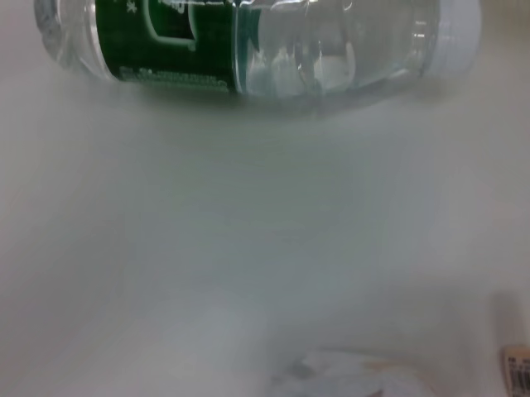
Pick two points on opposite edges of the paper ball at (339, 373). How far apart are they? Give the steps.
Physical size: about 5.6 cm
Endpoints: (280, 373), (419, 373)
Apparent size = 419 - 280 = 139 px
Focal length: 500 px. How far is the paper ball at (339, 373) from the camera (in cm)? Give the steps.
Distance = focal length * physical size / apparent size = 500 * 5.6 / 139 = 20.1 cm
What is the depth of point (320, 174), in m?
0.23
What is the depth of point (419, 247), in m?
0.22
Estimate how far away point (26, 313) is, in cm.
21.7
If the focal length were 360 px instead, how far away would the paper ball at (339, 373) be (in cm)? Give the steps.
Distance = focal length * physical size / apparent size = 360 * 5.6 / 139 = 14.5 cm
